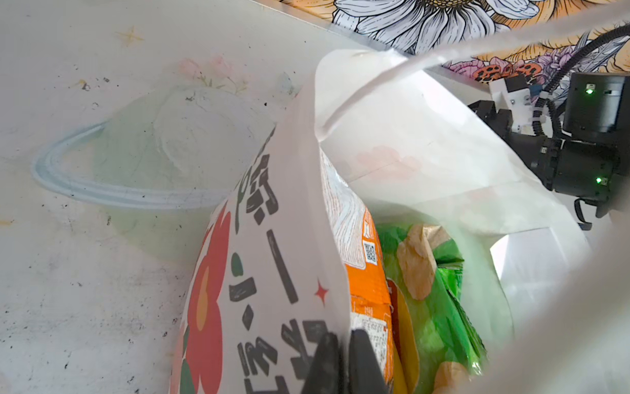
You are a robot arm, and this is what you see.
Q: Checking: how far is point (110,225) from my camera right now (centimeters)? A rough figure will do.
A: 34 cm.
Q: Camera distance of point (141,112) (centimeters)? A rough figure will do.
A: 38 cm.
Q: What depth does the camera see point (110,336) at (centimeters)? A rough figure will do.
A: 31 cm.
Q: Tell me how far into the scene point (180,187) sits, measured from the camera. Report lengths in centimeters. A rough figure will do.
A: 37 cm.
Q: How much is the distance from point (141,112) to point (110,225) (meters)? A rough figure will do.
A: 0.12 m.
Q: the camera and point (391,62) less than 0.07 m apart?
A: No.
